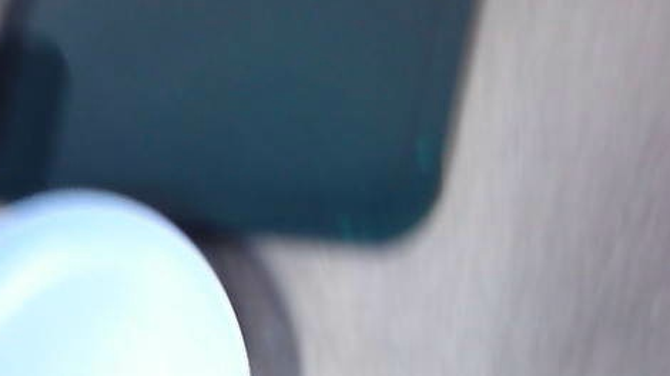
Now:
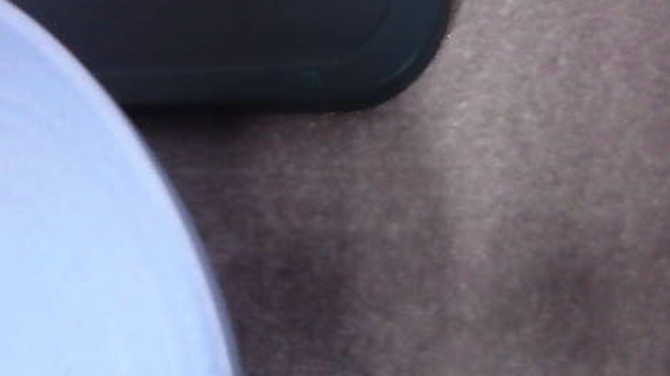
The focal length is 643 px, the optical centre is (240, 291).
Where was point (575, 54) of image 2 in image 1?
[513, 232]
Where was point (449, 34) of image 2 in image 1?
[436, 209]
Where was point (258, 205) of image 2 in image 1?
[302, 305]
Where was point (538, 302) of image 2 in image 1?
out of view
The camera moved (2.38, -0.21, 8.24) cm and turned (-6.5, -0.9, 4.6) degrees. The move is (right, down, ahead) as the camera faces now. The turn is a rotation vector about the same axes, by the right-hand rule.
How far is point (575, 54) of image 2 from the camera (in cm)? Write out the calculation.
Match in image 1: (513, 232)
Lens distortion: small
Corrected for the turn = (513, 232) rotated by (6.5, 0.9, -4.6) degrees = (522, 134)
Parallax in y = 134 - 54 = 80 px
Pixels from centre = 134 - 291 = -157 px
Depth = (focal length * move down - pixels from centre * move ahead) / parallax = (643 * (-0.21) - (-157) * 8.24) / 80 = (-135.03 - (-1293.68)) / 80 = 1158.65 / 80 = 14.5 cm
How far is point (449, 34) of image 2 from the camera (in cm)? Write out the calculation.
Match in image 1: (436, 209)
Lens distortion: small
Corrected for the turn = (436, 209) rotated by (6.5, 0.9, -4.6) degrees = (441, 116)
Parallax in y = 116 - 34 = 82 px
Pixels from centre = 116 - 291 = -175 px
Depth = (focal length * move down - pixels from centre * move ahead) / parallax = (643 * (-0.21) - (-175) * 8.24) / 82 = (-135.03 - (-1442)) / 82 = 1306.97 / 82 = 15.9 cm
